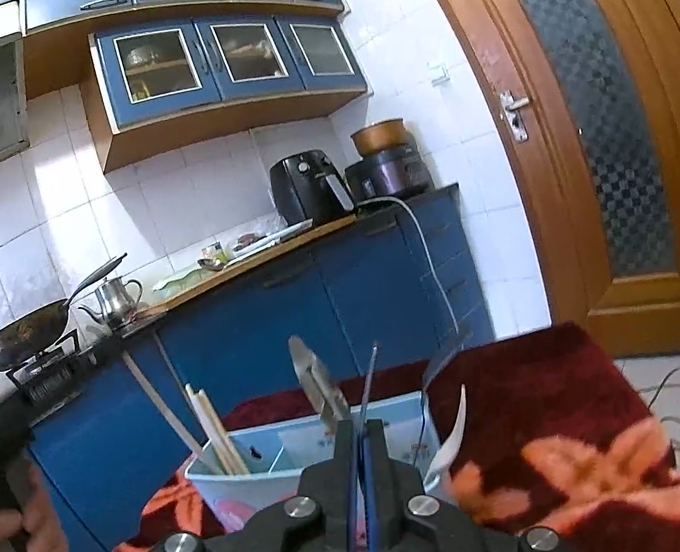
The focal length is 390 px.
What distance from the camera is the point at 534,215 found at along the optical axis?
1.232 metres

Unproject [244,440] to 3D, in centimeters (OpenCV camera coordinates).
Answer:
(-8.2, 13.6, 29.7)

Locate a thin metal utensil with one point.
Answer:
(369, 375)

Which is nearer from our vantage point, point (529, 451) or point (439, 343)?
point (529, 451)

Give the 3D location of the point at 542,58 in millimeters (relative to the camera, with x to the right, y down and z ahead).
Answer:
(639, -741, 991)

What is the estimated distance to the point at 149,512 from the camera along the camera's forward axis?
376mm

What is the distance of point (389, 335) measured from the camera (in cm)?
119.4

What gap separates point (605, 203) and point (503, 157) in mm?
421

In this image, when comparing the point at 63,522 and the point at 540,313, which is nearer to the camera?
the point at 63,522

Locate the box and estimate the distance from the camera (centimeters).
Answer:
(259,485), 22.2 centimeters

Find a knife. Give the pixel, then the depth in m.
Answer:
[316,384], 0.265 m

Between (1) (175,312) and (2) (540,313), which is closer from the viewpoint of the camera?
(1) (175,312)

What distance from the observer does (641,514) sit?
6.14 inches

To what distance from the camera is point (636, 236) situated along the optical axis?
1.006 metres

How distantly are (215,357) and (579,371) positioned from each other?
0.733 meters

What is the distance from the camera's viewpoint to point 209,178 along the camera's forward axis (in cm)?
139.9

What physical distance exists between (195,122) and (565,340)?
4.014 feet

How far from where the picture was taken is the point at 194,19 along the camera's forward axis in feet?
3.532

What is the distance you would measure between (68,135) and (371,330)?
4.168 ft

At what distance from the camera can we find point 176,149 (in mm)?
1324
